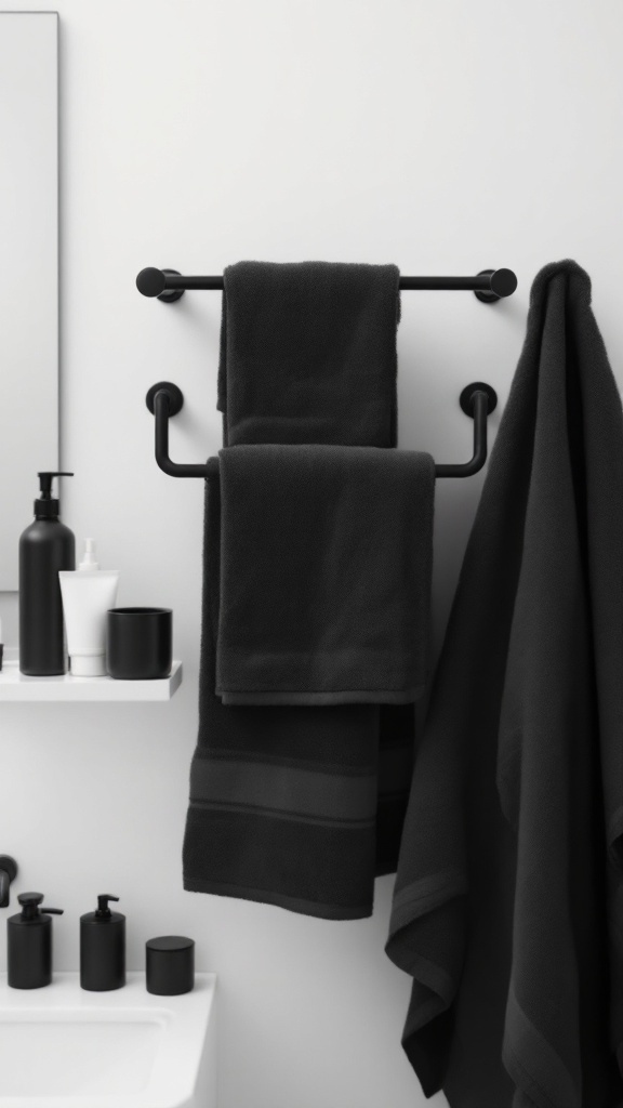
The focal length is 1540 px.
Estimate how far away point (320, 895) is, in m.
1.668
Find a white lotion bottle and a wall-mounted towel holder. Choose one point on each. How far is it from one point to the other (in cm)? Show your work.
White lotion bottle: pixel (88, 611), depth ≈ 169.5 cm
Wall-mounted towel holder: pixel (479, 282), depth ≈ 170.5 cm
Offset across the image ≈ 56.4 cm
Depth offset = 170.5 - 169.5 = 1.0 cm
Straight-line distance = √(offset across the image² + depth offset²) = √(56.4² + 1.0²) = 56.4 cm
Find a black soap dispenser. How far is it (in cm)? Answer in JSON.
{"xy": [43, 585], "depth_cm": 170.9}
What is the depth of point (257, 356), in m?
1.702
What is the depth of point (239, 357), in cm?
169.9
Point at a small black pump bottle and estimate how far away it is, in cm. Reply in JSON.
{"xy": [102, 948], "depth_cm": 178.9}
